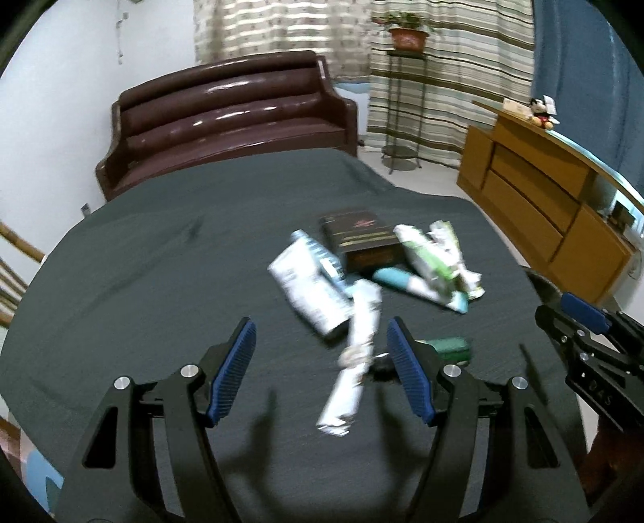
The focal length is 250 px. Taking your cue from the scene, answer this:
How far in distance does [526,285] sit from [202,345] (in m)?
0.317

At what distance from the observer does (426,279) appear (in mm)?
200

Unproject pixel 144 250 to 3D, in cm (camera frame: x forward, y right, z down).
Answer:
(25.7, -22.8, -1.3)

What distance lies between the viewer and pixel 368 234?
0.714 feet

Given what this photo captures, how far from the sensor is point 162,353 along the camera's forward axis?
0.538 feet

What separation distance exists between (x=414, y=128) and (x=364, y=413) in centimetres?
210.3

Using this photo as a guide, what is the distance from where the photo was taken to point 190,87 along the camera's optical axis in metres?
1.394

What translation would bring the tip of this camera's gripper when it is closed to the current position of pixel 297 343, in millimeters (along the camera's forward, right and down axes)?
(47, -19, 27)

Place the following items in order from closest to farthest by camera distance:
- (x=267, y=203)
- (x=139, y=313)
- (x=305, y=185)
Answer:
1. (x=139, y=313)
2. (x=267, y=203)
3. (x=305, y=185)

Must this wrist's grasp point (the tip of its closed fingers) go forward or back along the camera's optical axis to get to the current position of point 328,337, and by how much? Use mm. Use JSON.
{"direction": "forward", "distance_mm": 48}

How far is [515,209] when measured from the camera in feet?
3.397

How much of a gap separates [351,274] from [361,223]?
0.181 ft

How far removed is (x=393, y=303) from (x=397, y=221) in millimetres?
117

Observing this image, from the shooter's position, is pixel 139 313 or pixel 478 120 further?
pixel 478 120

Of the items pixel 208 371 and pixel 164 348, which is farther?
pixel 164 348

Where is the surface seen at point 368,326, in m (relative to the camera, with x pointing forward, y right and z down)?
(0.169, 0.032, 0.046)

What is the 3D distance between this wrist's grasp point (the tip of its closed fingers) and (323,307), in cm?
4.8

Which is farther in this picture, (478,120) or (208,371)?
(478,120)

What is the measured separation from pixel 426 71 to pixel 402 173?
33.47 inches

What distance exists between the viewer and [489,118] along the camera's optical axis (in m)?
1.319

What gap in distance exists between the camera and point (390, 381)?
153mm

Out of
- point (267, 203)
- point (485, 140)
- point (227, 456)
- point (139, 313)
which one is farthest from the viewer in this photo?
point (485, 140)

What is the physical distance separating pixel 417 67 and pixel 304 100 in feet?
3.091

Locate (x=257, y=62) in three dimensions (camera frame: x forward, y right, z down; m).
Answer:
(1.461, -0.528, -1.577)

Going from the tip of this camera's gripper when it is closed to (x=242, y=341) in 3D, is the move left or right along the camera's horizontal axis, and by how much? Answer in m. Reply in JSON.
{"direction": "left", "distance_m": 0.034}

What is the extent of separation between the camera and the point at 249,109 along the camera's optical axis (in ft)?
5.254

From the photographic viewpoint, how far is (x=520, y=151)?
871 millimetres
